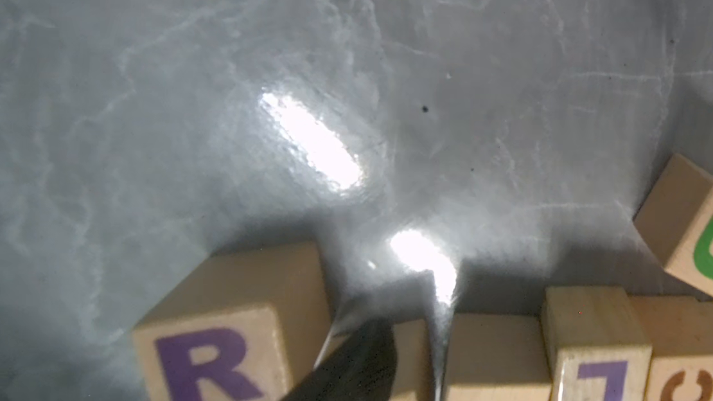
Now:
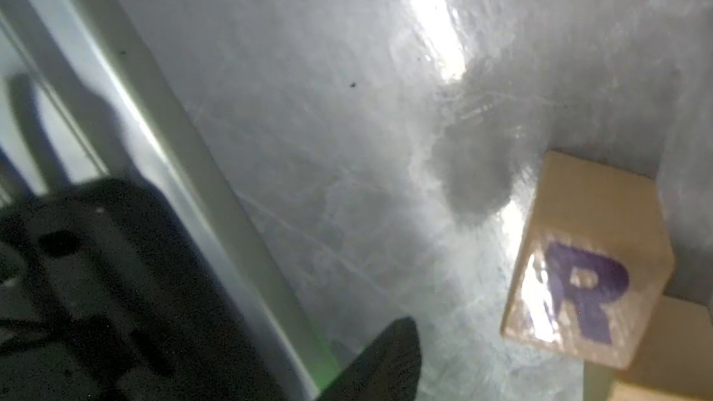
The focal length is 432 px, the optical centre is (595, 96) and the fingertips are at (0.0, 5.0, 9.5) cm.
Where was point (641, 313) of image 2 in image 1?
[272, 358]
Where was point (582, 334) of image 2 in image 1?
[233, 400]
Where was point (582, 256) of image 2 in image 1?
[191, 338]
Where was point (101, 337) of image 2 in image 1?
out of view
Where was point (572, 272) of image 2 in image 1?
[190, 355]
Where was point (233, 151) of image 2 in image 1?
out of view
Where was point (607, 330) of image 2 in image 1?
[252, 385]
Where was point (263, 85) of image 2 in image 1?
out of view
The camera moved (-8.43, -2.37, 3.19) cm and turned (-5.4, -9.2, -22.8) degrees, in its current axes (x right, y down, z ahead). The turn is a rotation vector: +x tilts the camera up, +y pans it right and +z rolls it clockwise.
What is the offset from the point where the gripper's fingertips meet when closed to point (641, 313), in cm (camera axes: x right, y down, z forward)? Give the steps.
In image 1: (272, 358)
Lens distortion: small
Without the rotation = (272, 358) rotated by (5.4, 9.2, 22.8) degrees = (321, 172)
Shift in x = 321 - 641 = -320 px
Pixels from centre = 321 - 595 = -274 px
Depth = (focal length * move right - pixels from centre * move ahead) / shift = (432 * (-8.43) - (-274) * 3.19) / (-320) = (-3641.76 - (-874.06)) / (-320) = -2767.7 / (-320) = 8.6 cm
Right of the camera: about 0.9 cm
Down from the camera: about 4.1 cm
From the fingertips = (right, down, depth) - fingertips = (0.9, 4.1, 8.6) - (0.0, 5.0, 9.5) = (0.9, -0.9, -0.9) cm
Would closing now pinch that exact spot? maybe
